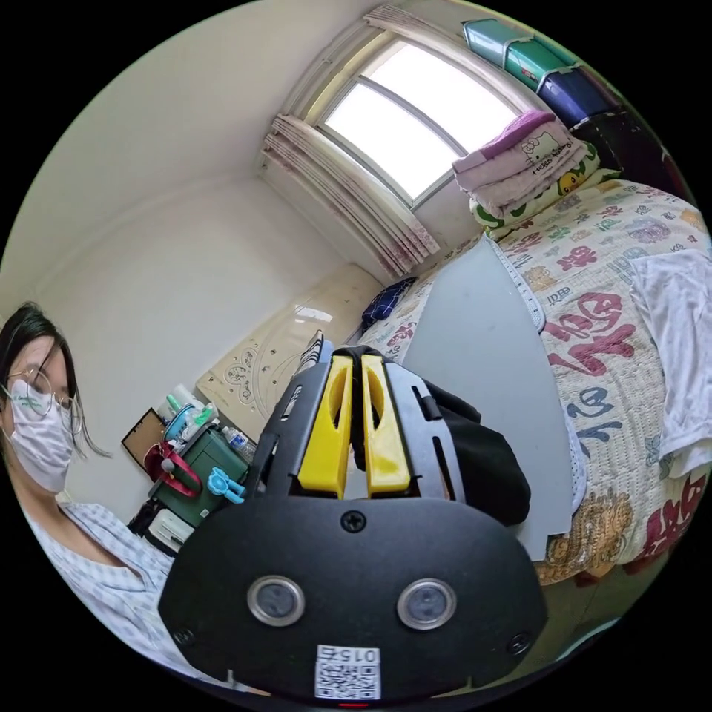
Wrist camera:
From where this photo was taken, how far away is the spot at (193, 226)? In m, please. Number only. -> 1.47
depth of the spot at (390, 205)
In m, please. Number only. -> 1.70
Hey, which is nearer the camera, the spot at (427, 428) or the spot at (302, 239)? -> spot at (427, 428)
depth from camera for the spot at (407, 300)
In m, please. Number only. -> 1.73
